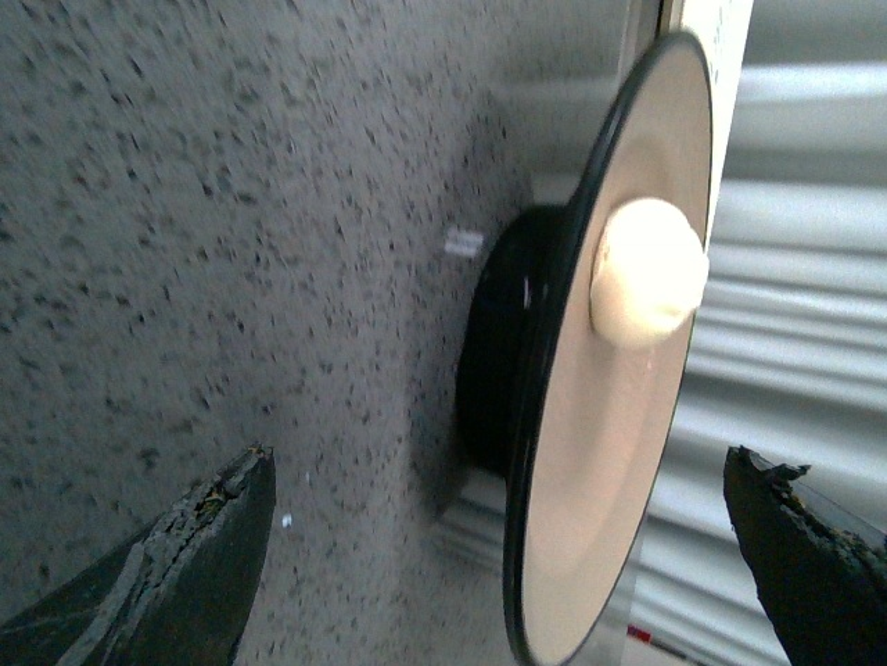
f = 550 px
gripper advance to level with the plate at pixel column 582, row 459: 11 cm
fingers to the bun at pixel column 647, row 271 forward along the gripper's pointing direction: 11 cm
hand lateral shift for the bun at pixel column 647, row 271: 6 cm right
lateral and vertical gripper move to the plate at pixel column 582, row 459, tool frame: 5 cm right, 10 cm down
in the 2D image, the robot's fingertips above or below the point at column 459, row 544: above
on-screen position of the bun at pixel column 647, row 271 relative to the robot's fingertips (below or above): above
